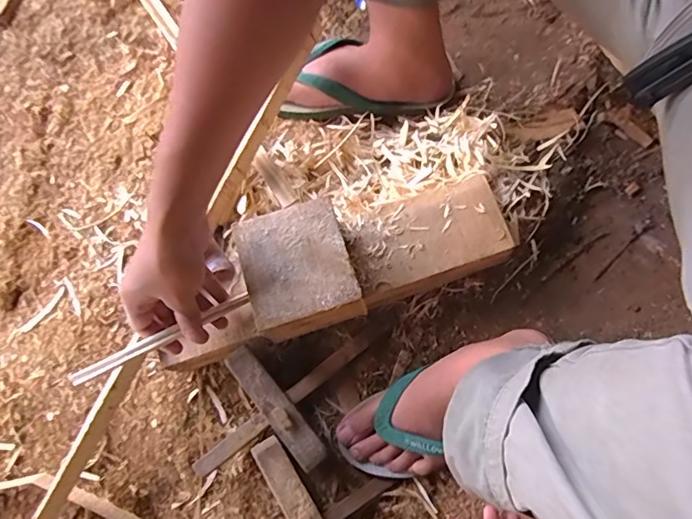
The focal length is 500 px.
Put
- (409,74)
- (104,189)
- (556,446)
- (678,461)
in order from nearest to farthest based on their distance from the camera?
(678,461) < (556,446) < (409,74) < (104,189)

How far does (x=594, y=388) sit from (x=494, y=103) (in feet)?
1.61

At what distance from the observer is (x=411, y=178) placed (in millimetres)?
596

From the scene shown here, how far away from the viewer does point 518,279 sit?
58.3cm

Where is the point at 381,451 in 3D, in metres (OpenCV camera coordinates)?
(0.039, 0.208, 0.528)

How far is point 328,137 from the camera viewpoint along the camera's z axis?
644 millimetres

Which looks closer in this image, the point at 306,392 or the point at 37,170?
the point at 306,392

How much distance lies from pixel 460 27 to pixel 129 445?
0.68m

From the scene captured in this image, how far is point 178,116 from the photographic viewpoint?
0.38m

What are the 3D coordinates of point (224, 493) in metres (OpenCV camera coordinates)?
(-0.134, 0.261, 0.553)

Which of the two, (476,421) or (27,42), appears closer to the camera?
(476,421)

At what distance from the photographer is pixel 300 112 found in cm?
65.7

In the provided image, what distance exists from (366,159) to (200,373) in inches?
12.81

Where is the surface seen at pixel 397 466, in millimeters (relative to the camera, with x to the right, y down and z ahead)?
(57, 224, 525)

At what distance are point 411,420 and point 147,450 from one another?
11.96 inches

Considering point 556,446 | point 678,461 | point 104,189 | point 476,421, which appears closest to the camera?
point 678,461

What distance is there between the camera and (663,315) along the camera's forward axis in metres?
0.54

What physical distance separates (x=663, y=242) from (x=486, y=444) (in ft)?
1.28

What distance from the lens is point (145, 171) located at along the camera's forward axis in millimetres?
660

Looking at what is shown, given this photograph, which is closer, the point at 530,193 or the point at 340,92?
the point at 530,193

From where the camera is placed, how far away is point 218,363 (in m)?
0.59

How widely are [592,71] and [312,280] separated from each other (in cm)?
45.1

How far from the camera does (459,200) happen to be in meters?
0.56
